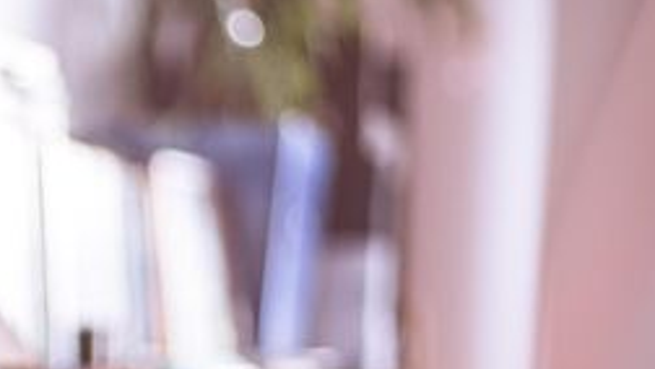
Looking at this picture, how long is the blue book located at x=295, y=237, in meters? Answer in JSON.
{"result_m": 0.20}
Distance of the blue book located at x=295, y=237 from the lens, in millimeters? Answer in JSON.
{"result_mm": 1904}
